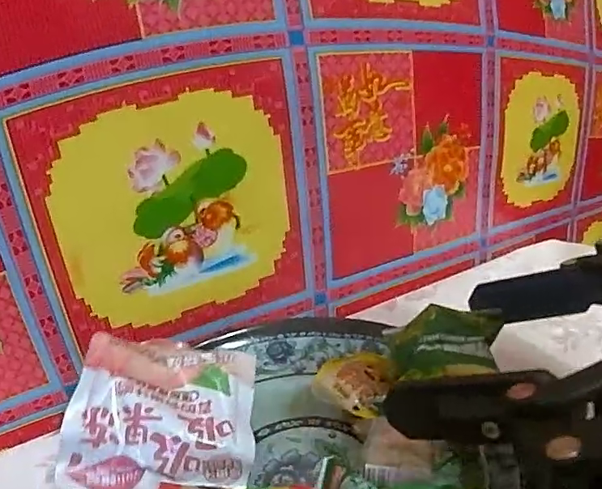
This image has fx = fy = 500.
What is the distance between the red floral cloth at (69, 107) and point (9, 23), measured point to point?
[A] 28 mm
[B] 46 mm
B
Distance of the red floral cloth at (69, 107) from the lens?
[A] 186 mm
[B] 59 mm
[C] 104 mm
A
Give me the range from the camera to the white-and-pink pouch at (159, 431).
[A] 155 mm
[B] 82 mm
A
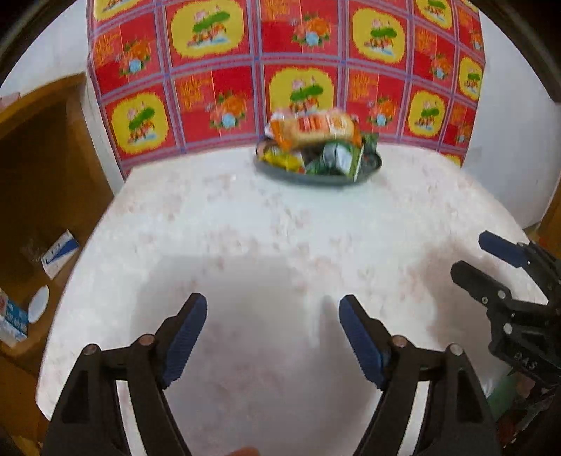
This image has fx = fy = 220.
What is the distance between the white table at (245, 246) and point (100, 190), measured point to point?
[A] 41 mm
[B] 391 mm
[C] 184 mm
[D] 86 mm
B
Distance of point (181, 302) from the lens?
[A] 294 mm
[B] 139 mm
B
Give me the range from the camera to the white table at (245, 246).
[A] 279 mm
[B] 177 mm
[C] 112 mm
B
